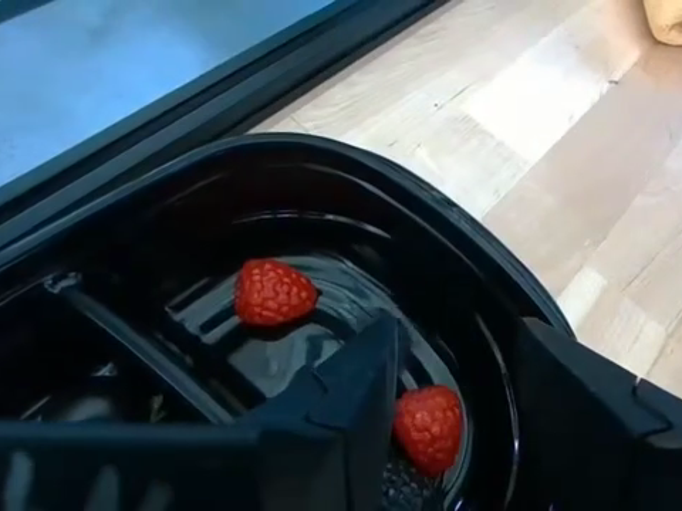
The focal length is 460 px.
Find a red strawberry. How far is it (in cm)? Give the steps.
Location: (428, 409)
Edge pixels: (428, 388), (428, 474)
Size in pixels = 474 - 388 = 86 px
Actual size ~ 2.6 cm
Distance from the camera = focal length * actual size / size in pixels = 460 * 2.6 / 86 = 13.9 cm
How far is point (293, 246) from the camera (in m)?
0.162
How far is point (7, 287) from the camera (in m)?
0.113
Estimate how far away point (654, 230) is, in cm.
22.7
